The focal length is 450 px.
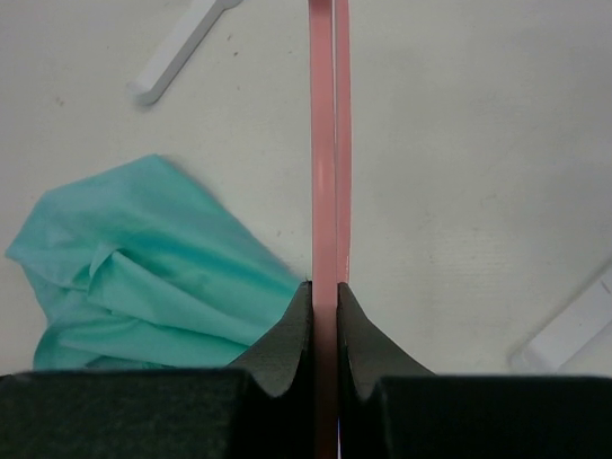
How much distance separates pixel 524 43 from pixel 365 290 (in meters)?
0.294

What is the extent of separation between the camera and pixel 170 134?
0.547m

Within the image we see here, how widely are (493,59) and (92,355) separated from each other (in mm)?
512

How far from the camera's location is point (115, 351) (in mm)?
459

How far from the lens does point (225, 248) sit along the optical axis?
1.490 ft

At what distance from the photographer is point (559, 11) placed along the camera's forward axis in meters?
0.424

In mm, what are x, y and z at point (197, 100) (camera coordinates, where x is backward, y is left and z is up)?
(-545, 131, 156)

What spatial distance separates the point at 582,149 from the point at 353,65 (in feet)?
0.811

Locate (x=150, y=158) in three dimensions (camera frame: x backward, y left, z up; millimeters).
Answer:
(-513, 176, 81)

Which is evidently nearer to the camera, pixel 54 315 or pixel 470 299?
pixel 470 299

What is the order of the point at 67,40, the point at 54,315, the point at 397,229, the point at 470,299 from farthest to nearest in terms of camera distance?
the point at 67,40
the point at 54,315
the point at 397,229
the point at 470,299

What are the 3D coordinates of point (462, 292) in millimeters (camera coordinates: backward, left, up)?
(-398, -144, -58)

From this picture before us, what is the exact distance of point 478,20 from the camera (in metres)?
0.450

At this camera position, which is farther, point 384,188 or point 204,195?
point 204,195

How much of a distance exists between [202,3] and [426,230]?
392mm

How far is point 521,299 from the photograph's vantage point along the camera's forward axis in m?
0.380

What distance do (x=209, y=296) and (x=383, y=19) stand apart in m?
0.354

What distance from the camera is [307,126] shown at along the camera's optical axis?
1.603ft

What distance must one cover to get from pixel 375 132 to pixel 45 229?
39.2cm

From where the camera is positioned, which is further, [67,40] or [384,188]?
[67,40]

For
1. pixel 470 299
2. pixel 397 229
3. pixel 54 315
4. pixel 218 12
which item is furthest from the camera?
pixel 218 12

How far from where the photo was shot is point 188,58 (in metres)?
0.563

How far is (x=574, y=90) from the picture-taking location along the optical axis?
1.323 ft
